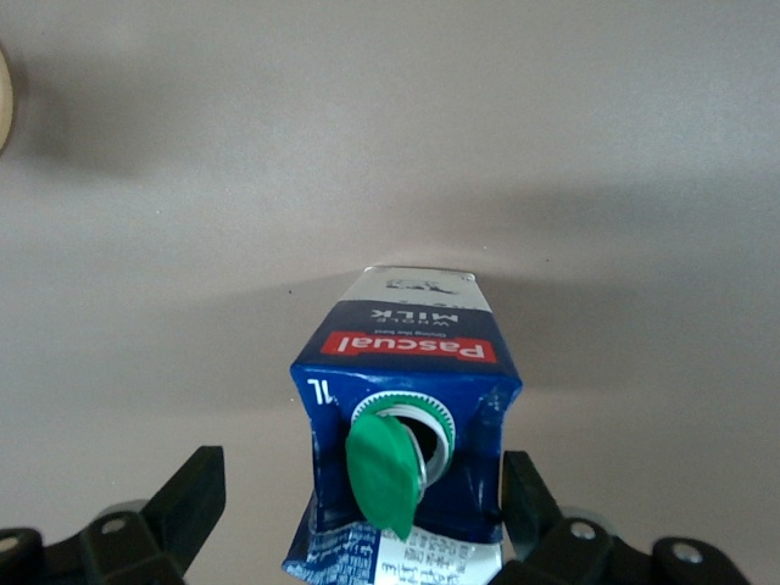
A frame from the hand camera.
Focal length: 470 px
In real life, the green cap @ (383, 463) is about 1.3 inches long.
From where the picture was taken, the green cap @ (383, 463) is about 5.1 inches away.
